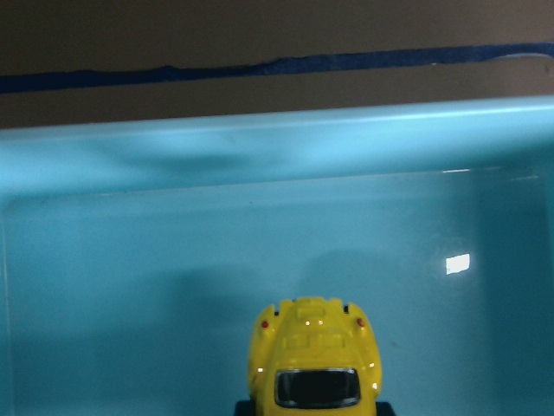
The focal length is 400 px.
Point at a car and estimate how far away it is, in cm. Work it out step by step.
Pixel: (314, 360)
Endpoints: (248, 356), (379, 356)
Apparent span = 379 − 248 = 131 px
Physical span ≈ 4.5 cm
Depth = focal length × physical span ÷ apparent span = 400 × 4.5 ÷ 131 = 13.7 cm
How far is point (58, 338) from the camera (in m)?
0.22
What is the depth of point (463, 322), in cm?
22.3
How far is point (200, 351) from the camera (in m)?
0.22
